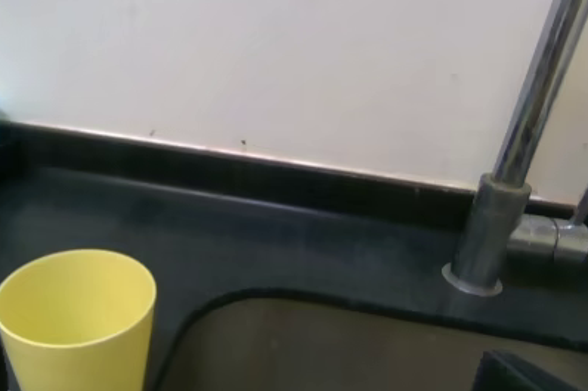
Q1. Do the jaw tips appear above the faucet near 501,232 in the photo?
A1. No.

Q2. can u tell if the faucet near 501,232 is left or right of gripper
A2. right

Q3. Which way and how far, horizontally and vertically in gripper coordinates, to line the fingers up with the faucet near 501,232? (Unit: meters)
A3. right by 0.196, down by 0.126

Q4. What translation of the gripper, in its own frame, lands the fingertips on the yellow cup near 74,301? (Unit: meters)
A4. left by 0.099, down by 0.105, forward by 0.138

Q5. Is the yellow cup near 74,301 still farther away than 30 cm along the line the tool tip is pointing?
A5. No.

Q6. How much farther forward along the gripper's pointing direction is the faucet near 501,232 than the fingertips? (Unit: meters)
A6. 0.251

